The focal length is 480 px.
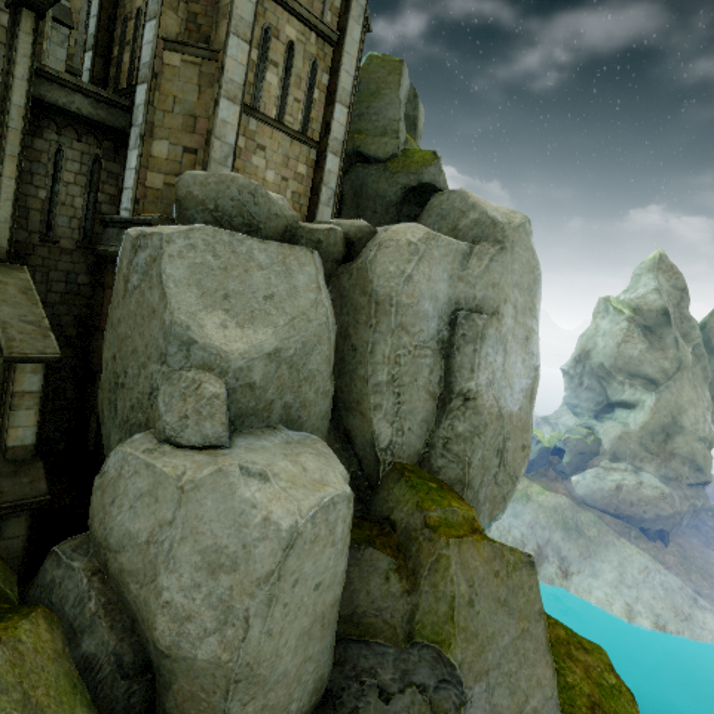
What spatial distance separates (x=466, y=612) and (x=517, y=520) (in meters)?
39.4

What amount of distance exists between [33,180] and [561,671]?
1895 cm

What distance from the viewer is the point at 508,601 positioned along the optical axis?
1099 centimetres

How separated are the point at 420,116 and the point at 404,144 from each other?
8.07 ft

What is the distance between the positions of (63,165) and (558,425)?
54.5 m

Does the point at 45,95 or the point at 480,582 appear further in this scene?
the point at 45,95

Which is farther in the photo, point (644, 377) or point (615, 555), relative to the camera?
point (644, 377)

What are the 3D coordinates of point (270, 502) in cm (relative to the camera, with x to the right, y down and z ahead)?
(-144, 244, 821)

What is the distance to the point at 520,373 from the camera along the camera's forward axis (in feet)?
52.4

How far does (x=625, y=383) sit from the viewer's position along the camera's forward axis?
5288cm

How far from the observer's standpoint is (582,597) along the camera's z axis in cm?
4050

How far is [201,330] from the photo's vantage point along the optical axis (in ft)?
31.8

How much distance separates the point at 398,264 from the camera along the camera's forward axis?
40.3 feet

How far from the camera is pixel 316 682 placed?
9647 millimetres

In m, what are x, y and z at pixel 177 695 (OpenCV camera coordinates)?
(-2.84, 5.35, 7.90)

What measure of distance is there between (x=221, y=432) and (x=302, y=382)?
8.24 ft

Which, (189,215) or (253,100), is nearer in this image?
(189,215)

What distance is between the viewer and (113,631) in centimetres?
831

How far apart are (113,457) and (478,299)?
10.4m

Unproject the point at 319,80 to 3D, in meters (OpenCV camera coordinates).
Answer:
(-1.22, -9.21, 15.42)

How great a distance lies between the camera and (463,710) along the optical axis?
32.4ft

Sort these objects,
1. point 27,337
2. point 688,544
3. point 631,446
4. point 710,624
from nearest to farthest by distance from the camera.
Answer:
point 27,337
point 710,624
point 688,544
point 631,446

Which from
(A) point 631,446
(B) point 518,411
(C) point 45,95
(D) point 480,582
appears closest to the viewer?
(D) point 480,582
